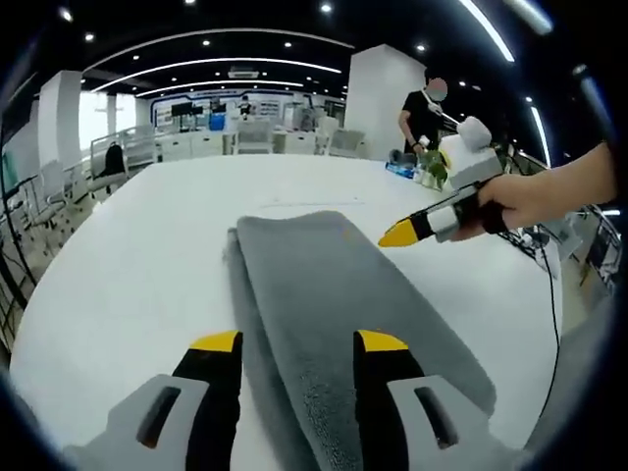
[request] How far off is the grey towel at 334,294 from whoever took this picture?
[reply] 199mm
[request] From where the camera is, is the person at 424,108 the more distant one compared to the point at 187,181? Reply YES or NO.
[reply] YES
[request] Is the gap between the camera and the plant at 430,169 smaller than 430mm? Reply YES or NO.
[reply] NO
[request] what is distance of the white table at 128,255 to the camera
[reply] 225mm
